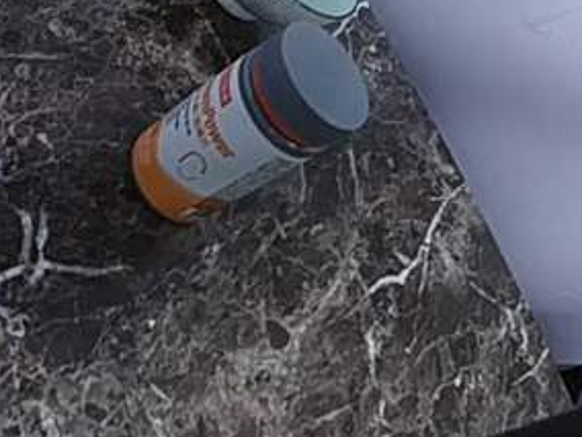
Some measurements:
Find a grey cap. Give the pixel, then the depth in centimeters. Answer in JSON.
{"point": [314, 85], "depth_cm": 27}
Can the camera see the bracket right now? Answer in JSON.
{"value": false}
